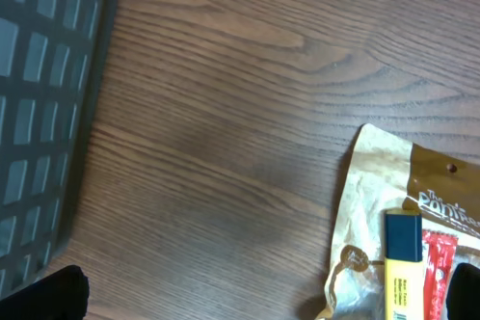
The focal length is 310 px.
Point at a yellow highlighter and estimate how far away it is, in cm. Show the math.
Pixel: (403, 221)
Edge pixels: (385, 278), (423, 278)
Size in the image = 423 − 385 = 38 px
True size ≈ 2.6 cm
Distance from the camera = focal length × true size / size in the image = 310 × 2.6 / 38 = 21.2 cm
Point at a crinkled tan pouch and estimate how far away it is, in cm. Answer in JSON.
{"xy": [478, 207], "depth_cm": 23.4}
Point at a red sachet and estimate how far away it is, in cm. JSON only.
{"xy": [440, 242], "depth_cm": 22.6}
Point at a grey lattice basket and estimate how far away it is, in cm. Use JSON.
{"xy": [26, 46], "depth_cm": 16.0}
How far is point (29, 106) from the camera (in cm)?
17.5
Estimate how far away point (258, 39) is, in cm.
25.3
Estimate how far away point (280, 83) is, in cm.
25.6
